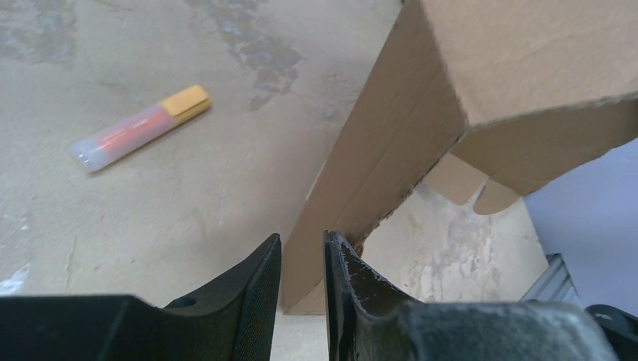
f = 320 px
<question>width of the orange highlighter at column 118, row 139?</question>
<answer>I'd say 2.3 centimeters.</answer>
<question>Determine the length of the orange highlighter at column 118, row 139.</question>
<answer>I'd put the orange highlighter at column 118, row 139 at 11.3 centimeters.</answer>
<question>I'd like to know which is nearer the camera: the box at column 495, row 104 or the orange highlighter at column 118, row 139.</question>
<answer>The box.</answer>
